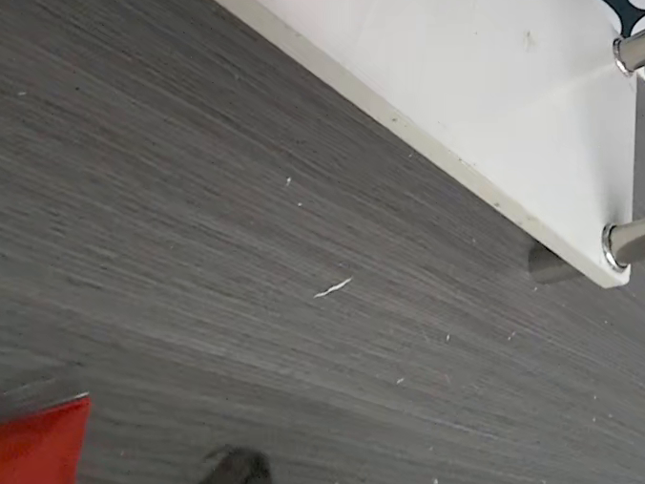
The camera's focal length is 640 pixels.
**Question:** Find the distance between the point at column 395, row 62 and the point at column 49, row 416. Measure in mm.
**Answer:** 189 mm.

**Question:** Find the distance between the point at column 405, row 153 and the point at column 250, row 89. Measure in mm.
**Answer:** 104 mm.

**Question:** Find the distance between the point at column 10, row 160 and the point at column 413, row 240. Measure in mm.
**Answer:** 202 mm.

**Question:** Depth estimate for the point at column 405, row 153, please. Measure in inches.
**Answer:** 15.6 in.

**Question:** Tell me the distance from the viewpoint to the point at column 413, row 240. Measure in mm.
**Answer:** 388 mm.

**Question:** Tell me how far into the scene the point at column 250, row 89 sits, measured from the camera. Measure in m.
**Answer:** 0.343 m.

